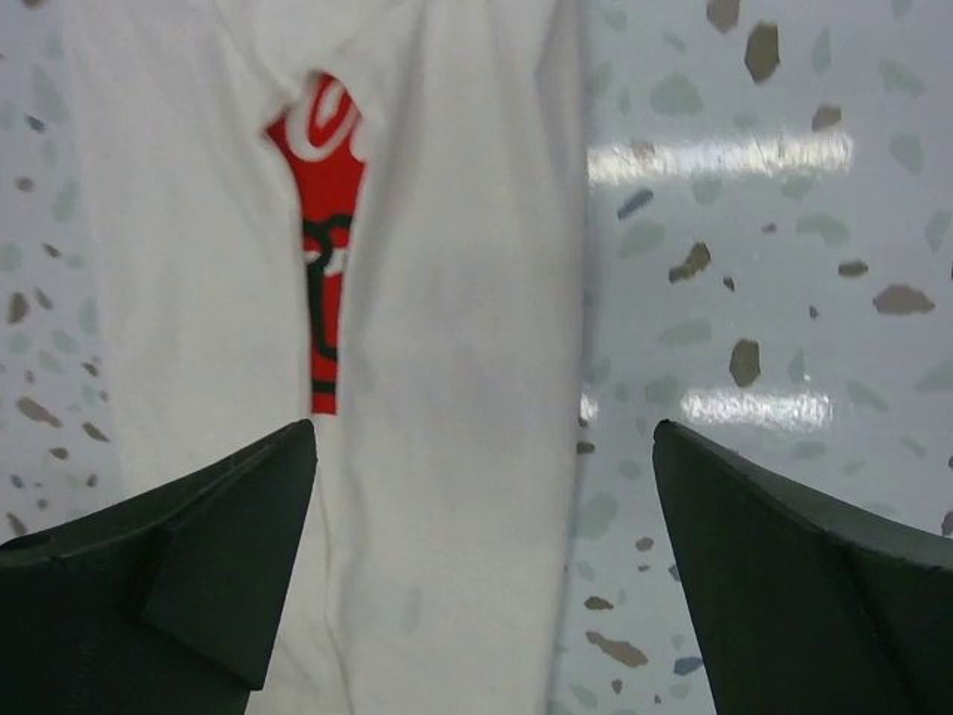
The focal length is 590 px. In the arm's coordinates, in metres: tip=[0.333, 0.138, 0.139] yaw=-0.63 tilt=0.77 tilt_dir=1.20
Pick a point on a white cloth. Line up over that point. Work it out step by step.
White cloth: at (422, 607)
Spot straight below the gripper: (550, 371)
Error right in the picture: about -0.067 m
Error up in the picture: about -0.127 m
Picture right, in the arm's axes = (cos(yaw), sin(yaw)) = (cos(-0.63), sin(-0.63)) = (0.808, -0.589)
Picture up, in the arm's axes = (-sin(yaw), cos(yaw)) = (0.589, 0.808)
Move = error right * picture right + error up * picture up = -0.067 * (0.808, -0.589) + (-0.127) * (0.589, 0.808) = (-0.129, -0.063) m
Target = tip + move = (0.333, 0.138) + (-0.129, -0.063) = (0.204, 0.075) m
Distance to move = sqrt((-0.129)^2 + (-0.063)^2) = 0.144 m
Lined up to begin with (within 0.02 m)? 0.144 >= 0.02, so no
